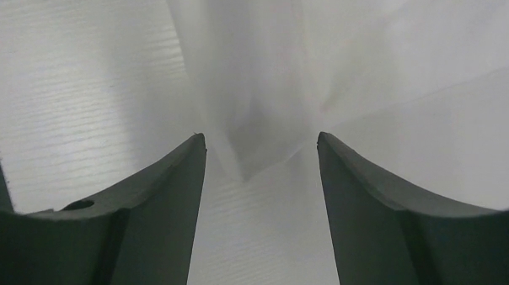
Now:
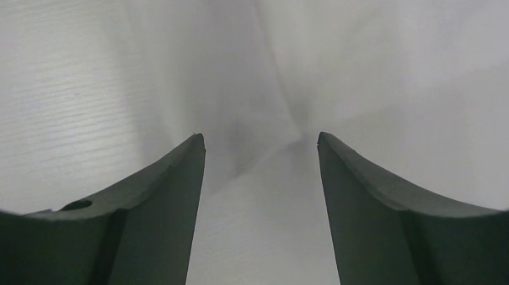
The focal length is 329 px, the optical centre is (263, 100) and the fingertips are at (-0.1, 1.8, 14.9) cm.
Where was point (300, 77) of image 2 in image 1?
[326, 74]
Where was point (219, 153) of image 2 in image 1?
[246, 149]
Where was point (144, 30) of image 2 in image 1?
[181, 24]
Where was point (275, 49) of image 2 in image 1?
[304, 45]
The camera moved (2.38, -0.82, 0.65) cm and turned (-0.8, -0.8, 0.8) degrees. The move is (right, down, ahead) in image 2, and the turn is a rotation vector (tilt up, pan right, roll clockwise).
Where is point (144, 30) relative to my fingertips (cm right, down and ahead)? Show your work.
Same point in image 1: (181, 24)
Lens distortion: small
Corrected for the turn = (181, 24) rotated by (0.8, 0.8, -0.8) degrees = (185, 21)
Disparity in x = 185 - 144 = 41 px
Pixels from centre = 185 - 263 = -78 px
Depth = (focal length * move right - pixels from centre * move ahead) / disparity = (329 * 2.38 - (-78) * 0.65) / 41 = (783.02 - (-50.7)) / 41 = 833.72 / 41 = 20.3 cm
Right of the camera = (x - centre x) * depth / focal length = (144 - 263) * 20.3 / 329 = -7.3 cm
Down from the camera = (y - centre y) * depth / focal length = (30 - 100) * 20.3 / 329 = -4.3 cm
Offset = (right, down, depth) - fingertips = (-7.3, -4.3, 20.3) - (-0.1, 1.8, 14.9) = (-7.2, -6.1, 5.4) cm
Between the fingers? no
